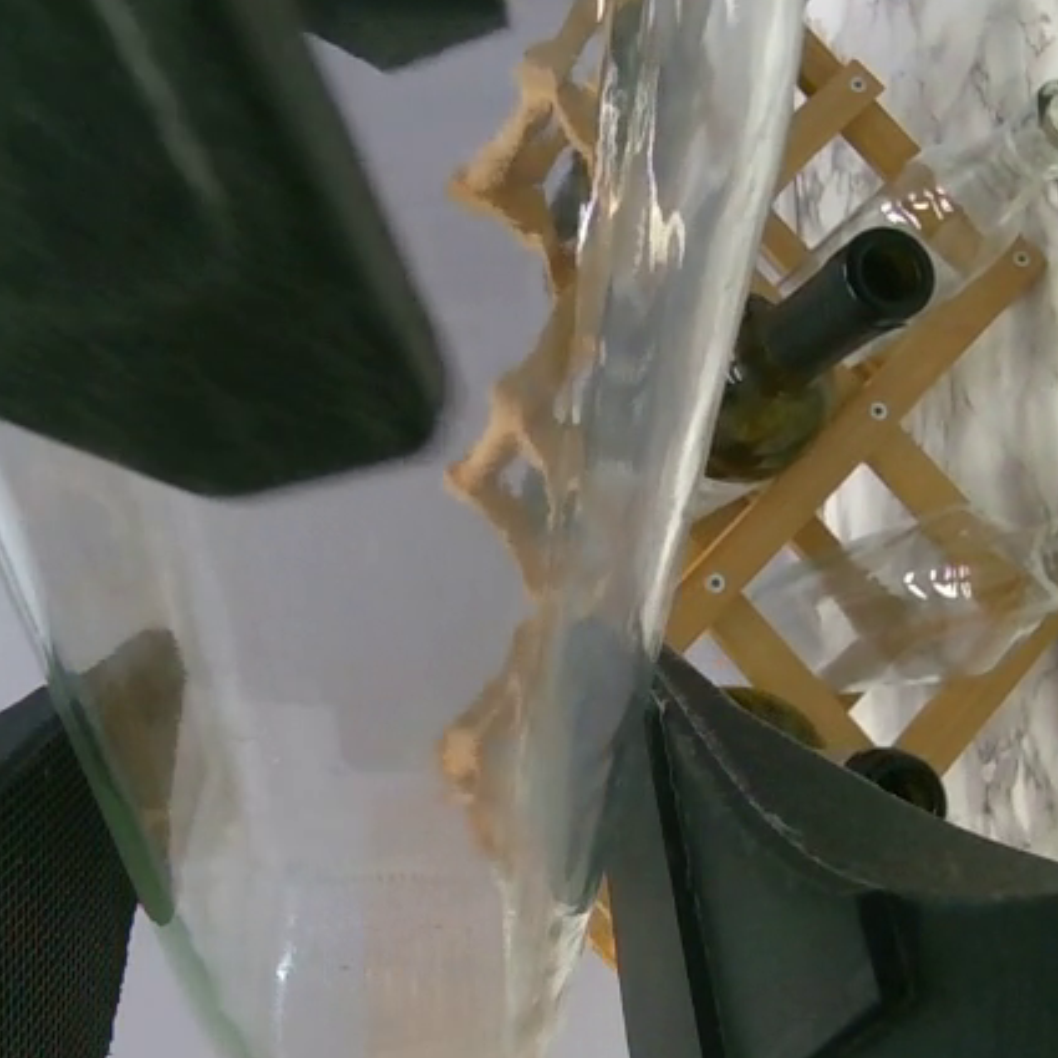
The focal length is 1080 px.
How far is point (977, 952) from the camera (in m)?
0.047
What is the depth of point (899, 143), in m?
0.480
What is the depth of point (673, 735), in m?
0.103
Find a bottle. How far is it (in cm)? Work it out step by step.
Pixel: (902, 613)
Opposite edges: (933, 517), (984, 670)
Size in the image = sqrt((984 - 933)**2 + (670 - 517)**2) = 161 px
Actual size ~ 6.5 cm
Depth = focal length * actual size / size in the image = 1080 * 6.5 / 161 = 43.6 cm
